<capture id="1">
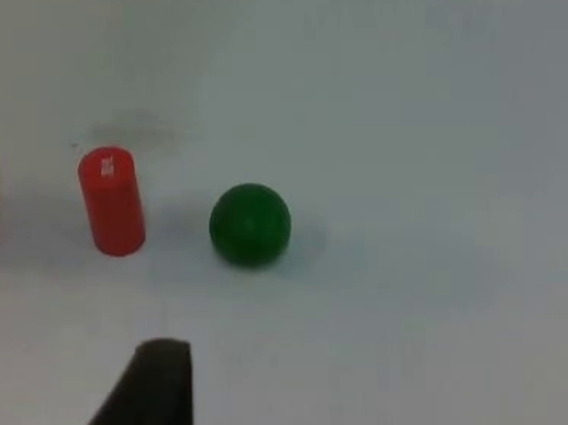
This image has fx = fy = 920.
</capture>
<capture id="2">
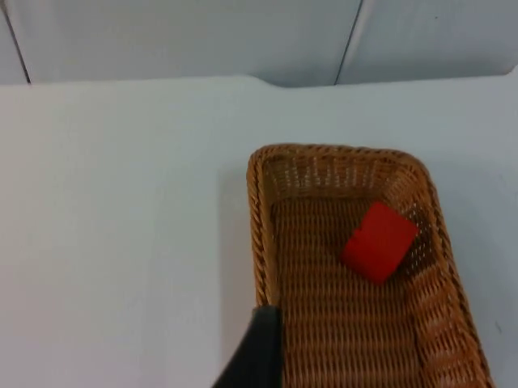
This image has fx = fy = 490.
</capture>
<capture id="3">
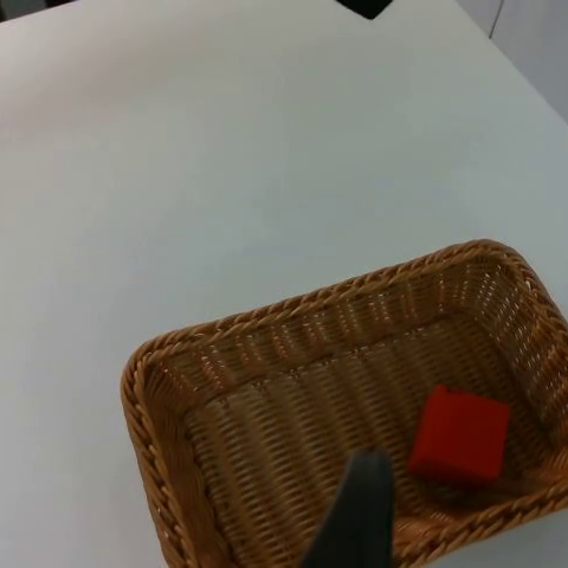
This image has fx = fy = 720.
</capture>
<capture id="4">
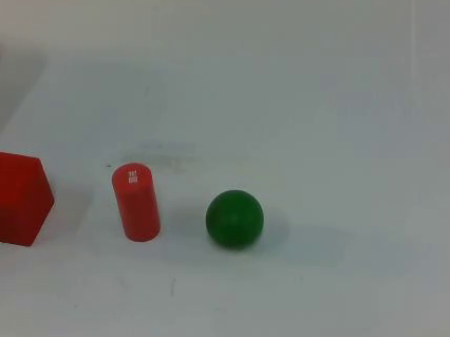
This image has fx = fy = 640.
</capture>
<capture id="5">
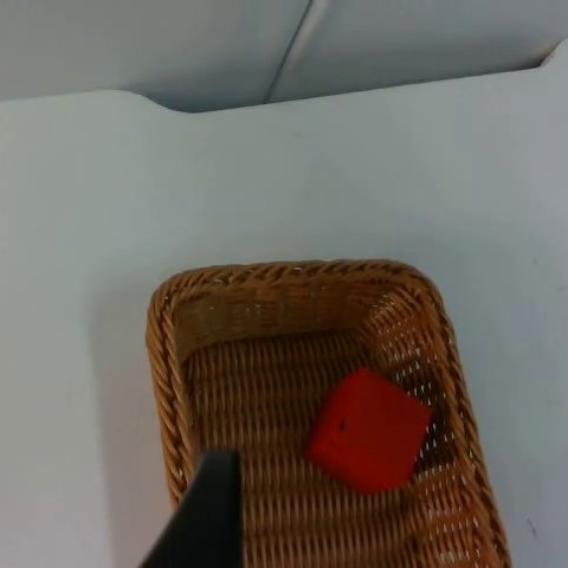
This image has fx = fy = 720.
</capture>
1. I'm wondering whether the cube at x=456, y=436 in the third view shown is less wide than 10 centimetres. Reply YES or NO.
YES
